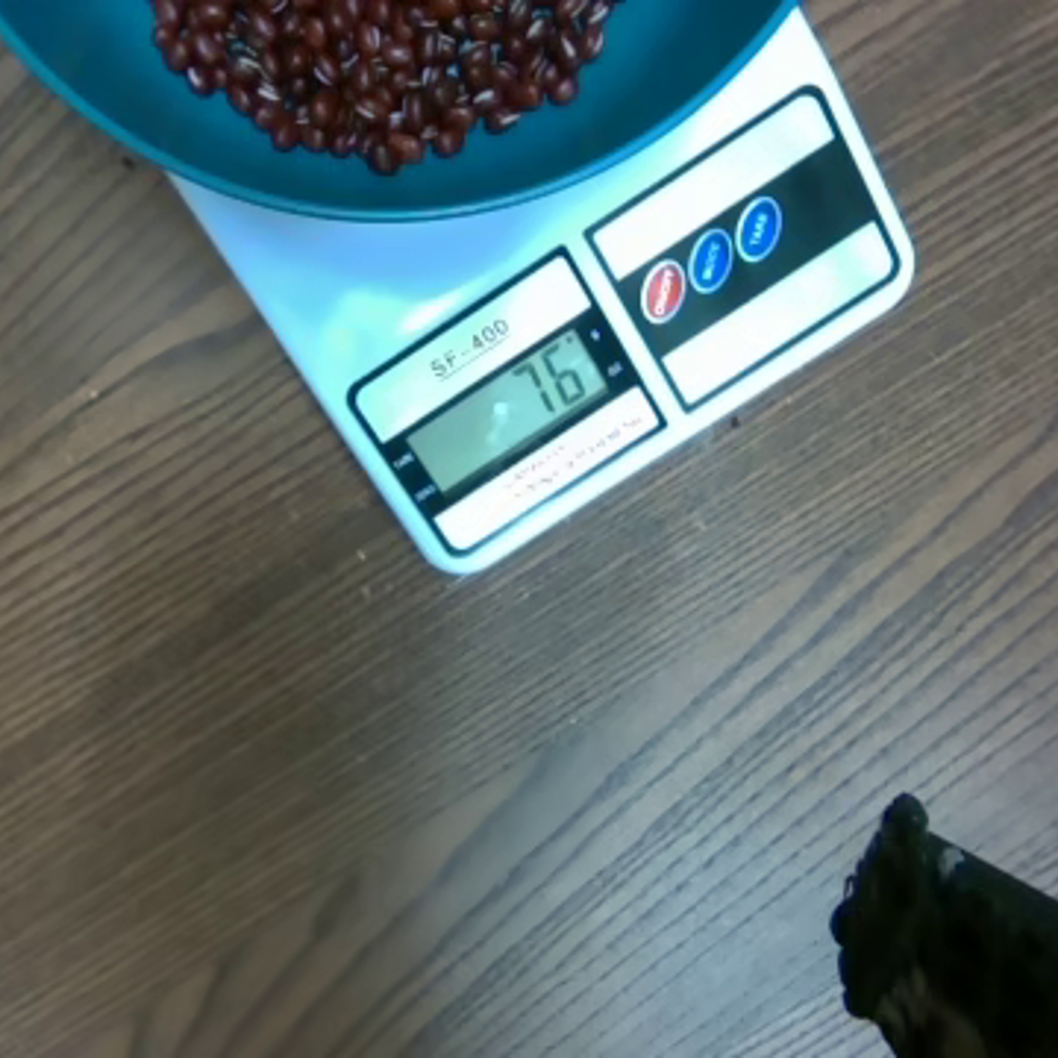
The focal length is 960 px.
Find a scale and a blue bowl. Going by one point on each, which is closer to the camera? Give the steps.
Scale: pixel (527, 339), depth ~ 24.8 cm
Blue bowl: pixel (686, 42), depth ~ 18.9 cm
Compare the depths: 18.9 < 24.8
Closer: blue bowl
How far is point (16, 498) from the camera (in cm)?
27.3
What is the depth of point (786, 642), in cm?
28.4
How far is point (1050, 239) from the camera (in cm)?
26.6
